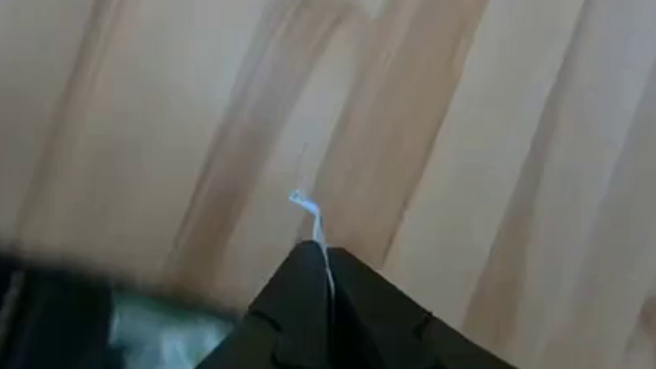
The camera depth at point column 225, row 240 is 209 millimeters.
Point column 514, row 244 appears at a camera distance of 249 millimeters.
The distance between the lens and point column 29, row 15 is 178 millimeters.
The estimated depth of point column 364, row 119 from the camera is 221 millimeters.
